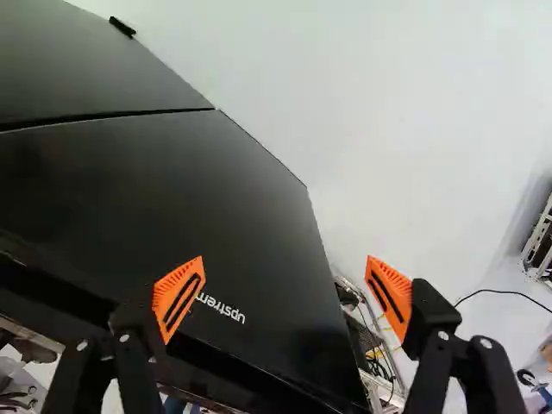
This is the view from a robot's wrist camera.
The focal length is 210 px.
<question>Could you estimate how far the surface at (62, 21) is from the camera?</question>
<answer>Its depth is about 14.8 in.</answer>
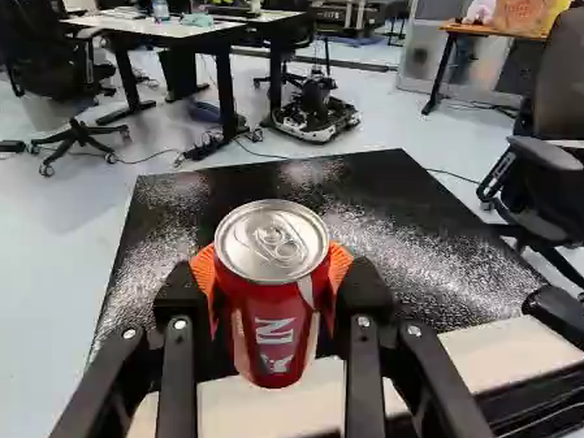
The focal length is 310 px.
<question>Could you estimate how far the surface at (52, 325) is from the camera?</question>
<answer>Its depth is about 44.2 in.</answer>
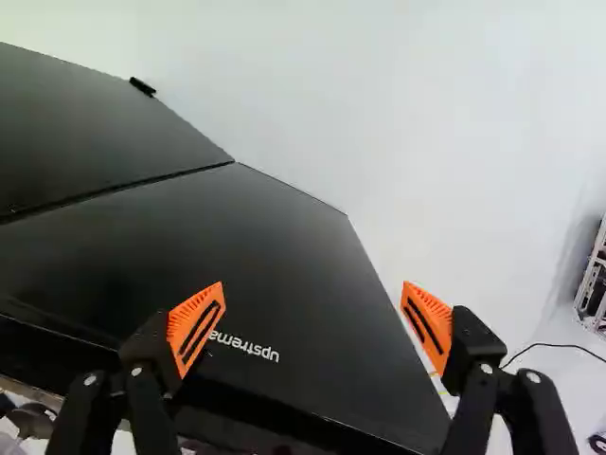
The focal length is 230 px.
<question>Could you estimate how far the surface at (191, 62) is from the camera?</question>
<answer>Its depth is about 28.4 in.</answer>
